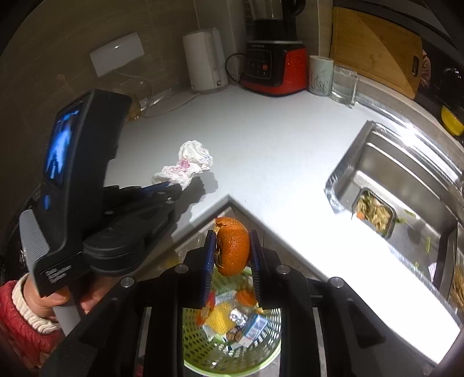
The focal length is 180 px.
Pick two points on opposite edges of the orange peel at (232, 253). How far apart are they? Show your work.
Actual size ≈ 3.9 cm
Endpoints: (232, 217), (232, 275)
Size in the image = 275 - 217 = 58 px
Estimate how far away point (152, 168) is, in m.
0.354
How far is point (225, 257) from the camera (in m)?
0.106
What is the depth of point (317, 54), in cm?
46.3
